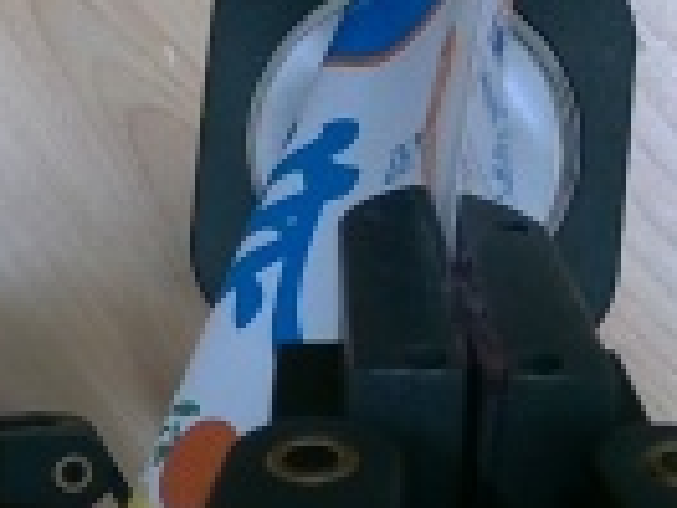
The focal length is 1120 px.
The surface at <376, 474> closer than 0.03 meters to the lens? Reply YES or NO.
NO
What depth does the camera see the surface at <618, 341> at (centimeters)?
roughly 27.3 centimeters
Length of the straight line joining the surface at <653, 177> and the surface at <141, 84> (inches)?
roughly 5.0 inches
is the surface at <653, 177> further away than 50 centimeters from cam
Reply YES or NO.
NO
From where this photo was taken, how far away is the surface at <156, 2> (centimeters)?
roughly 27.3 centimeters
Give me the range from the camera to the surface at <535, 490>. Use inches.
roughly 3.2 inches
